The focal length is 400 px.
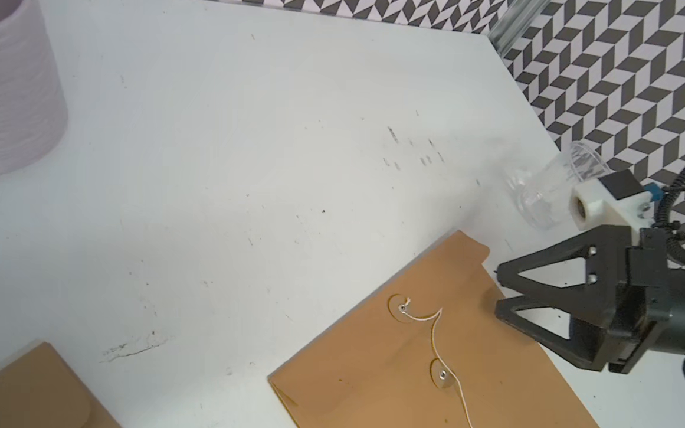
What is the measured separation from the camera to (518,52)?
0.756 metres

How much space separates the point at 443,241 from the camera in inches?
15.84

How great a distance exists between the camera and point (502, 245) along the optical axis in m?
0.456

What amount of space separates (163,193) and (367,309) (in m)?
0.177

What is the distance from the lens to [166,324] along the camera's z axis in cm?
24.2

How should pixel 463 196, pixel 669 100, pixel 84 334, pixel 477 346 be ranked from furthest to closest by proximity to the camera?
1. pixel 669 100
2. pixel 463 196
3. pixel 477 346
4. pixel 84 334

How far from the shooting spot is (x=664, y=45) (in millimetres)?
594

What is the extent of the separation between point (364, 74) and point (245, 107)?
18.3cm

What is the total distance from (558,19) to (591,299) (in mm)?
585

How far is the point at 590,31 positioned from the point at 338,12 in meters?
0.405

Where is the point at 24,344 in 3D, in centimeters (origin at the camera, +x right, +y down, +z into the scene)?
(-17.4, 6.7, 20.1)

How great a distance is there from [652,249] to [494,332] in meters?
0.141

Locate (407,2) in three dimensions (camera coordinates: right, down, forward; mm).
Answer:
(90, -272, 591)

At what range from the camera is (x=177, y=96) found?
34.5 cm

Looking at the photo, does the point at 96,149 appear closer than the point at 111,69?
Yes

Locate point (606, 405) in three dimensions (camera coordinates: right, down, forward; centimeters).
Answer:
(26.9, 18.5, 40.3)

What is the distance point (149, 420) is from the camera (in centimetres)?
21.1

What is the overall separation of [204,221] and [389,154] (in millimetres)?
224

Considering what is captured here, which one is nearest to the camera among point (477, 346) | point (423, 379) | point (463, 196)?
point (423, 379)

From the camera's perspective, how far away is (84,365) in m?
0.210

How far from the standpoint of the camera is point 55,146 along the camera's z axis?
266 mm

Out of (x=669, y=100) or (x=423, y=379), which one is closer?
(x=423, y=379)

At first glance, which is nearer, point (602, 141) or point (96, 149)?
point (96, 149)
